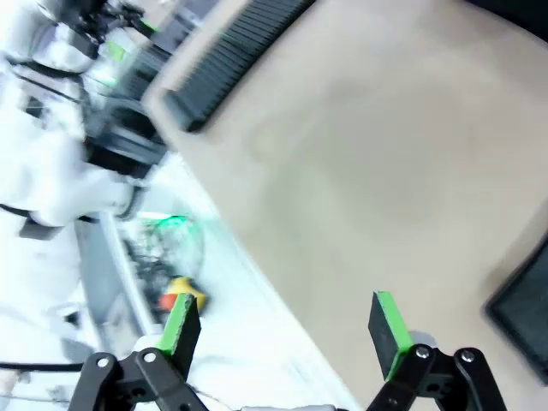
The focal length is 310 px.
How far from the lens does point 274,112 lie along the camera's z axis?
54.0 cm

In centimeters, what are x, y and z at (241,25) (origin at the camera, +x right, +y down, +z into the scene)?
(-7.7, -43.6, 62.5)

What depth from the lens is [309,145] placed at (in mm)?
484

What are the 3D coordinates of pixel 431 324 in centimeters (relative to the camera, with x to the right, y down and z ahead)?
(19.3, 13.7, 32.8)

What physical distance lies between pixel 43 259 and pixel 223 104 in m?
2.85

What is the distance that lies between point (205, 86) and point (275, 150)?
0.842 ft

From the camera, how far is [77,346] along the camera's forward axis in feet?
3.29

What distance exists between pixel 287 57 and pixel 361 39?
15.3 cm

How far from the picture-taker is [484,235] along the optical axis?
315 mm

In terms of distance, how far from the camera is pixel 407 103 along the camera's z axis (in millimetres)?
405

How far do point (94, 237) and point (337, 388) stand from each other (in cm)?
99.6

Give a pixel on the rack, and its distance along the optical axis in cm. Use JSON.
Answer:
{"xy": [232, 50], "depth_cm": 61.8}

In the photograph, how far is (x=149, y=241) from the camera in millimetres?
840

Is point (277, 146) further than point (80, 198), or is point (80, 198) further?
point (80, 198)

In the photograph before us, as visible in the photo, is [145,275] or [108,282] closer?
[145,275]

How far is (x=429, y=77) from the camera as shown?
39.1 cm

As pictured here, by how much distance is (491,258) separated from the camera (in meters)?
0.30

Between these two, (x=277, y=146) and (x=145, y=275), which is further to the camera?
(x=145, y=275)
